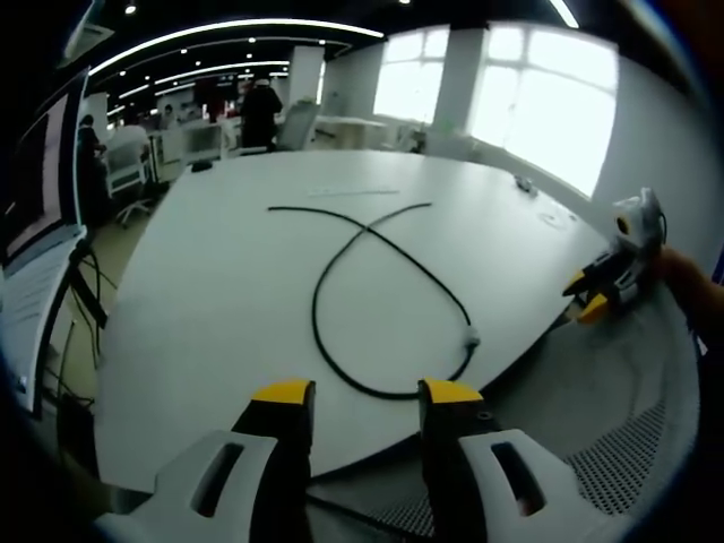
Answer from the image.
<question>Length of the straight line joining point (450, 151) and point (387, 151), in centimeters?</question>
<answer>Roughly 84.9 centimeters.</answer>
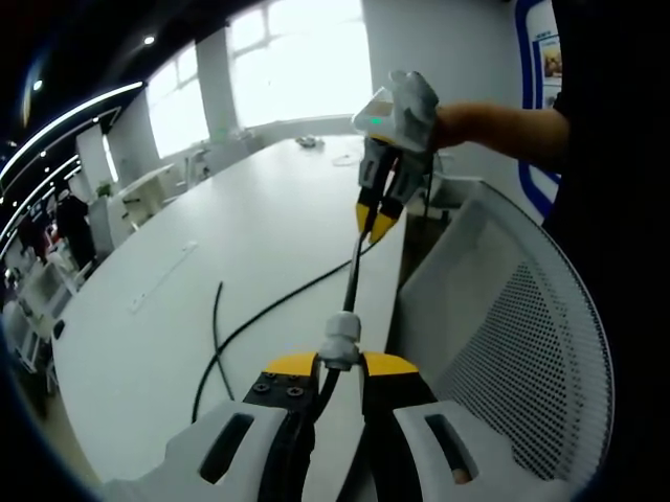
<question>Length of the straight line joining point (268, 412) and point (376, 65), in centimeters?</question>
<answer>Roughly 246.2 centimeters.</answer>
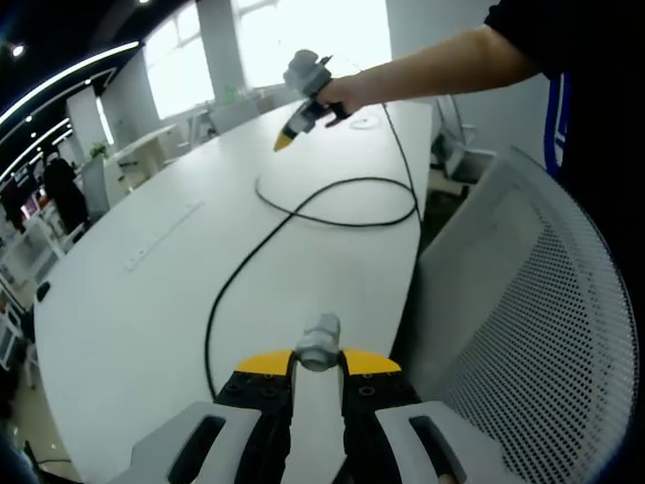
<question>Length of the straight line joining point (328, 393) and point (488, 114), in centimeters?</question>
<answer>Roughly 229.7 centimeters.</answer>
